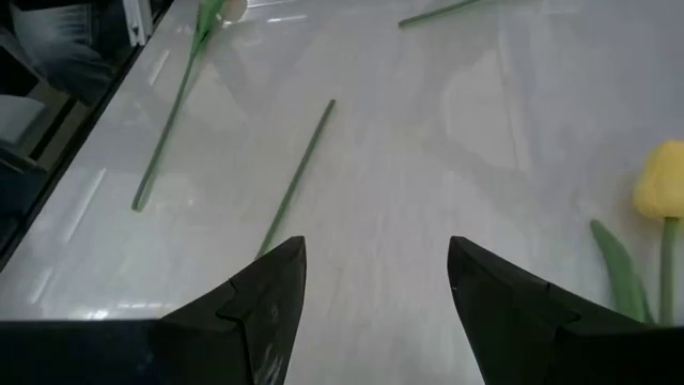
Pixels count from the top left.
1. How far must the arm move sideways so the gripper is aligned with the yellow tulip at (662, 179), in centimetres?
right 15.2 cm
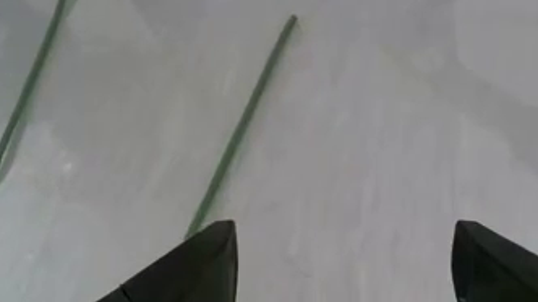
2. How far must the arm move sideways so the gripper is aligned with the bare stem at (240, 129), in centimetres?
left 4.0 cm
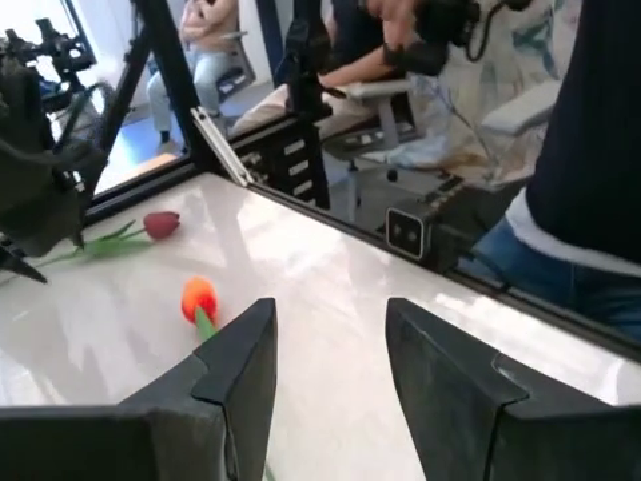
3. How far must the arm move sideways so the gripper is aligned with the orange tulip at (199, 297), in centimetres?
left 9.5 cm
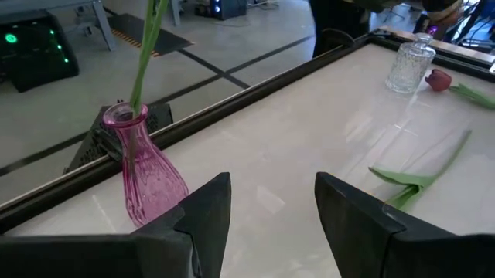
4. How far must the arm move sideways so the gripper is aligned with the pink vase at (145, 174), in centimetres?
left 11.3 cm
